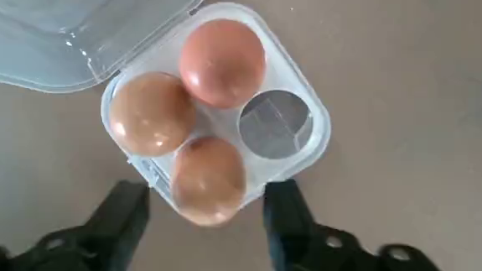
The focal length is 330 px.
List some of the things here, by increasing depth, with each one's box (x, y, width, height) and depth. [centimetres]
brown egg: [179, 19, 87, 89], 14.3 cm
brown egg: [109, 72, 87, 85], 15.2 cm
brown egg: [171, 137, 75, 89], 15.5 cm
clear plastic egg container: [101, 3, 230, 208], 20.8 cm

